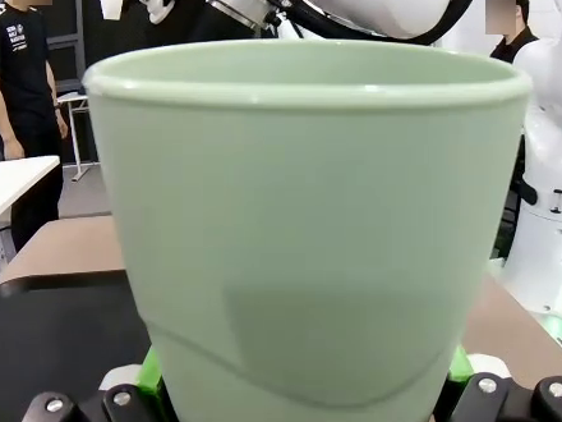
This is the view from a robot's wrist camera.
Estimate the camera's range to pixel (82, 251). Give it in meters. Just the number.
0.593

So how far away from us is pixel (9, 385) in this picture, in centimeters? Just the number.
33.1

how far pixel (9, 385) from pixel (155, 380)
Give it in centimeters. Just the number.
32.1

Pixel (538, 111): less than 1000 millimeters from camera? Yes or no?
yes

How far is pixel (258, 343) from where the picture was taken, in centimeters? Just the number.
7.1

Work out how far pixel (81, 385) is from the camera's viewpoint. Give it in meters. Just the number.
0.339

